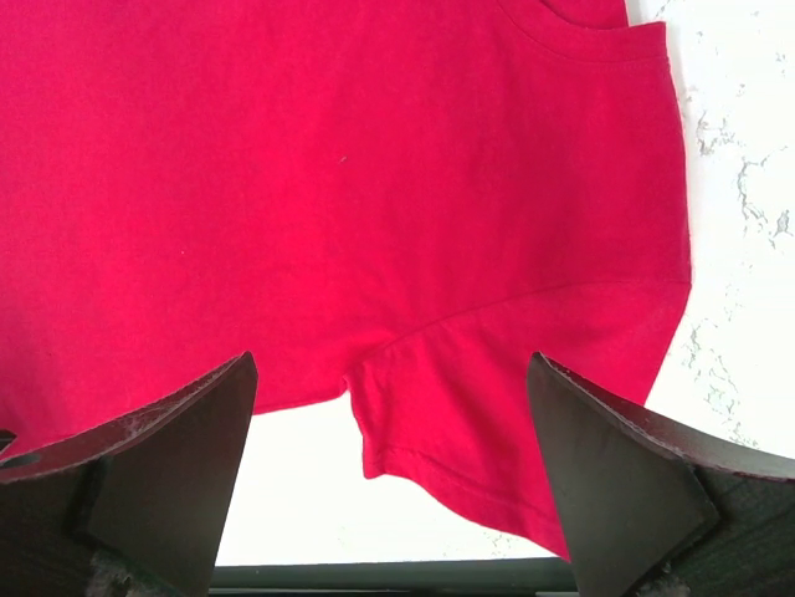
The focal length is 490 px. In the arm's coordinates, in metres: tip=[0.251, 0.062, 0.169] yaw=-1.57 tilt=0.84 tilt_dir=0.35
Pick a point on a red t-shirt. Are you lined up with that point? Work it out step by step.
Red t-shirt: at (393, 198)
Where the gripper would land if lowered vertically: (482, 311)
Offset right in the image: about -0.056 m
Offset up in the image: about 0.069 m
Image right, in the arm's axes = (cos(yaw), sin(yaw)) = (cos(-1.57), sin(-1.57)) = (0.001, -1.000)
Image up, in the arm's axes = (-sin(yaw), cos(yaw)) = (1.000, 0.001)
Move = offset right * image right + offset up * image up = -0.056 * (0.001, -1.000) + 0.069 * (1.000, 0.001) = (0.069, 0.056) m
New position = tip + move = (0.251, 0.062) + (0.069, 0.056) = (0.320, 0.118) m
Length of the move = sqrt(0.069^2 + 0.056^2) = 0.089 m
Lined up (within 0.02 m)? 0.089 >= 0.02, so no
